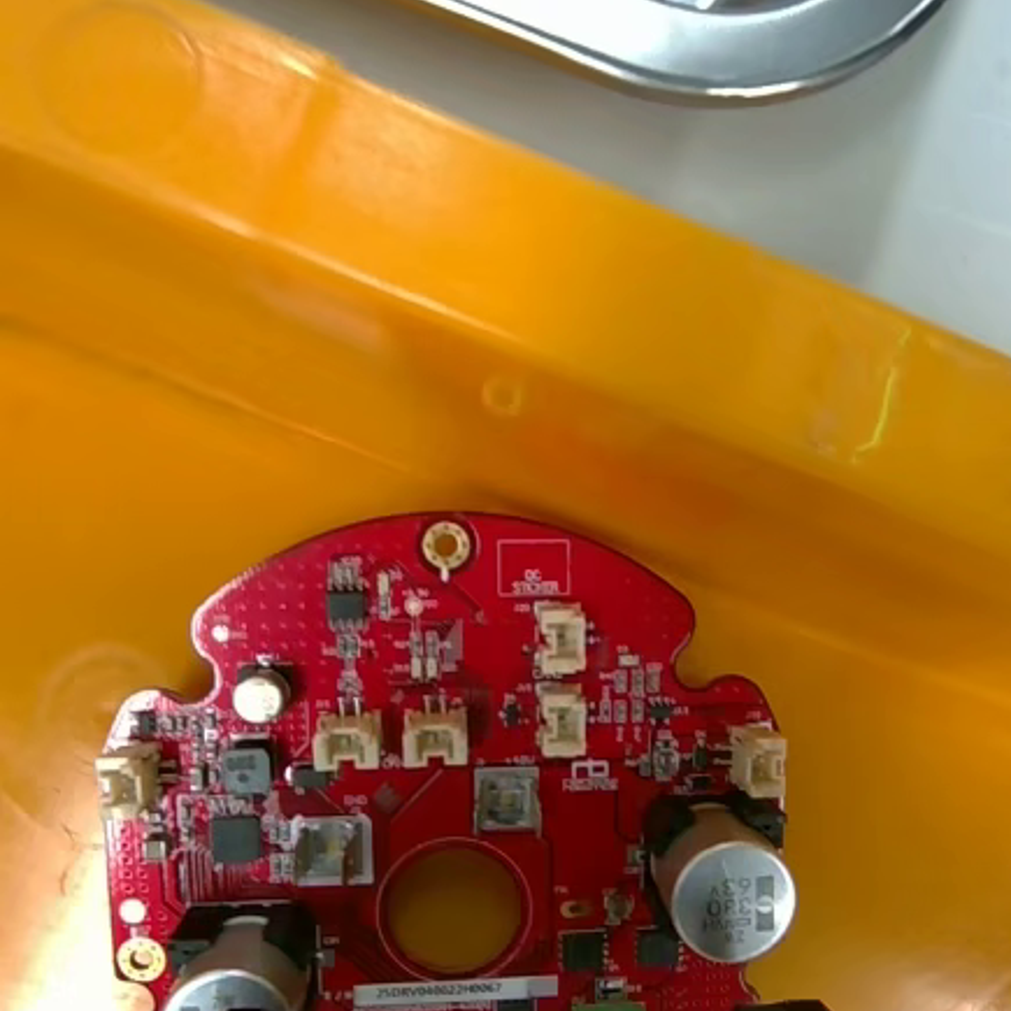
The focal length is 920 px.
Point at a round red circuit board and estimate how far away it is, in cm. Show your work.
Location: (442, 816)
Edge pixels: (101, 803), (786, 866)
Apparent size = sqrt((786 - 101)^2 + (866 - 803)^2) = 688 px
Physical size ≈ 8.5 cm
Distance from the camera = focal length * physical size / apparent size = 920 * 8.5 / 688 = 11.4 cm
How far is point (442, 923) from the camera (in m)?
0.126
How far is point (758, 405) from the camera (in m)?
0.076
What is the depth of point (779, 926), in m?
0.111
